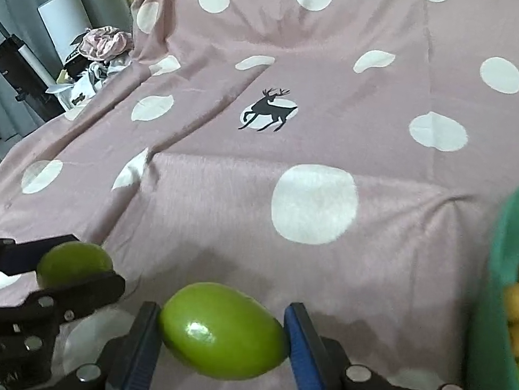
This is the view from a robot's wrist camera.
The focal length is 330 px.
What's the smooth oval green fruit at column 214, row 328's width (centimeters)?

4.1 cm.

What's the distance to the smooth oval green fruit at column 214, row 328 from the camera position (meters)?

0.100 m.

